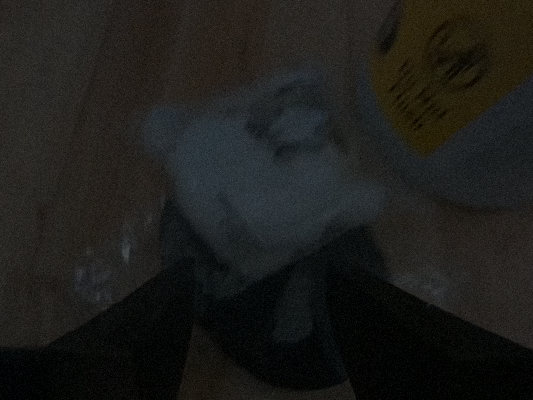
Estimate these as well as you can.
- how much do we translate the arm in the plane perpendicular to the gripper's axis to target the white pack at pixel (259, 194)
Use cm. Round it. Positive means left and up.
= (+0, +2)
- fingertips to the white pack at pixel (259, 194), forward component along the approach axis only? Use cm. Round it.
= 2
